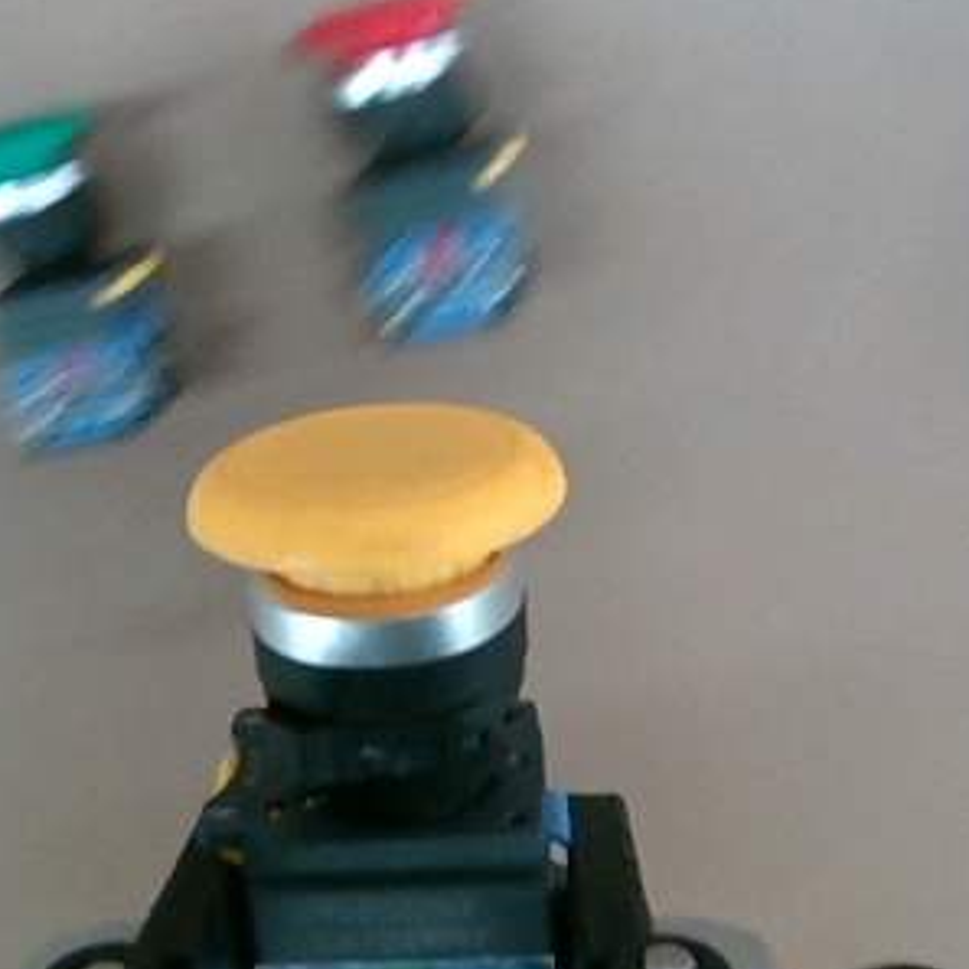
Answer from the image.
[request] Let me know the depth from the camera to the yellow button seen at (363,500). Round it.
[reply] 13 cm
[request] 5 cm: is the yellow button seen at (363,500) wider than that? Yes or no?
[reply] No
